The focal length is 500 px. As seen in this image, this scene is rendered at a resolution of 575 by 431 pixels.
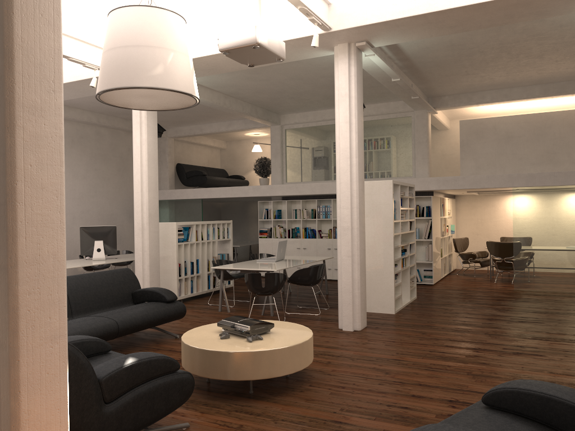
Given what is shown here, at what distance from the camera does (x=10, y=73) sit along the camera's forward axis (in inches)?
117

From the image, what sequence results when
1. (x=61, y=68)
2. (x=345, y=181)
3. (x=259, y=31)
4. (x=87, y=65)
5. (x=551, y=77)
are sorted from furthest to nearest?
(x=551, y=77) > (x=87, y=65) > (x=345, y=181) > (x=259, y=31) > (x=61, y=68)

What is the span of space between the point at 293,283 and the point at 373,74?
4743mm

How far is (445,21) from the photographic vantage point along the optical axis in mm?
7727

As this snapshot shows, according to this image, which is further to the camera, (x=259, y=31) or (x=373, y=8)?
(x=373, y=8)

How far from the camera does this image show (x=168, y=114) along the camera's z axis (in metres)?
16.1

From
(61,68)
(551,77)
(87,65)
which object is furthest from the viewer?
(551,77)

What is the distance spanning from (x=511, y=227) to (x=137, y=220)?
12480mm

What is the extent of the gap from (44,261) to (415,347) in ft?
19.3

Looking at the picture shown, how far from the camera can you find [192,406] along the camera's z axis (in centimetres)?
533

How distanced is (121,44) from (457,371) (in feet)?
19.6

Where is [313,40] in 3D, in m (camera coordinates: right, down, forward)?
(0.39, -2.68, 7.62)

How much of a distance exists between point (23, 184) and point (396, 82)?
31.7ft

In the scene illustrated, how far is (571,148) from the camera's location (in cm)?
1317

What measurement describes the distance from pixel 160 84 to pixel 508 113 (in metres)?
14.0

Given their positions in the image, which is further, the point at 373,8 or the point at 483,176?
the point at 483,176

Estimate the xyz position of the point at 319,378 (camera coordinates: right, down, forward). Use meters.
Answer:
(0.40, 2.02, 6.18)

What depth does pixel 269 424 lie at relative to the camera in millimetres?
4845

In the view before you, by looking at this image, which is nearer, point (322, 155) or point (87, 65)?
point (87, 65)

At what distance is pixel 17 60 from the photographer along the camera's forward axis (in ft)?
9.82

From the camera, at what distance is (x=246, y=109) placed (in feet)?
47.5

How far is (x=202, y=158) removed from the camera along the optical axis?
69.1 feet

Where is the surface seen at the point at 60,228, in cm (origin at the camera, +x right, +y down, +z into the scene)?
(-148, 8, 325)
